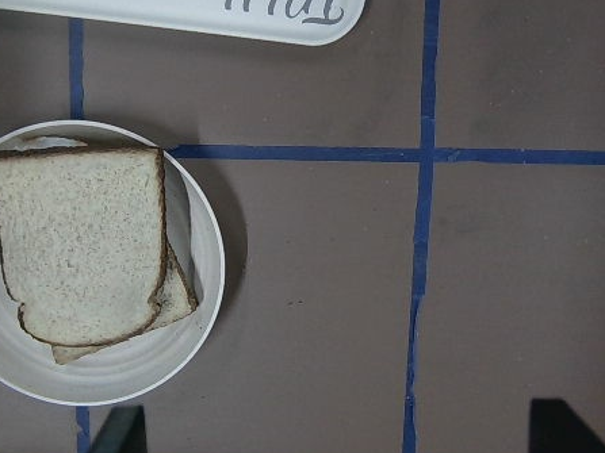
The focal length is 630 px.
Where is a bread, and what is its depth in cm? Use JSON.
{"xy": [81, 229], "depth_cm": 40.8}
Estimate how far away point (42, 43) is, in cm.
43.3
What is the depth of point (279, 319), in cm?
46.0
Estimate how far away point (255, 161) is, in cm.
44.4
